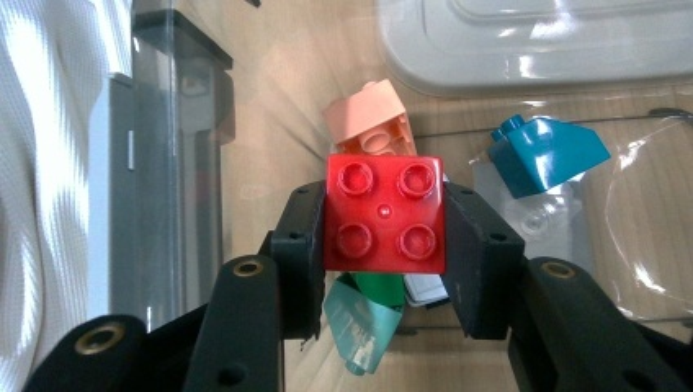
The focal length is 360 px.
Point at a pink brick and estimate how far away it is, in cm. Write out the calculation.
Pixel: (368, 120)
Opposite edges: (333, 133), (406, 115)
Size in pixels = sqrt((406 - 333)^2 + (133 - 115)^2) = 75 px
Physical size: about 3.0 cm
Distance from the camera = focal length * physical size / size in pixels = 360 * 3.0 / 75 = 14.4 cm
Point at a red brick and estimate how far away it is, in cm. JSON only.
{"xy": [384, 214], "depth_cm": 9.8}
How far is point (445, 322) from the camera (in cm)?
17.7
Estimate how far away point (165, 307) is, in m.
0.08
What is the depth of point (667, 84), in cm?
17.3
